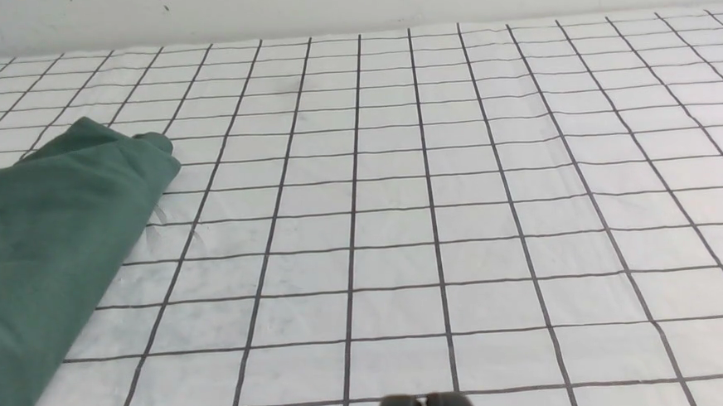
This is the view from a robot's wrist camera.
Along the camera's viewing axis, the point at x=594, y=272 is 39.4 centimeters out.
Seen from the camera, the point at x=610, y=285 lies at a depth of 38.3 centimeters.
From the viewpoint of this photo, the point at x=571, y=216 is 44.2 centimeters away.
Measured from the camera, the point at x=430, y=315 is 37.3 centimeters away.
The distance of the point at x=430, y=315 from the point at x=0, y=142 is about 39.1 centimeters.
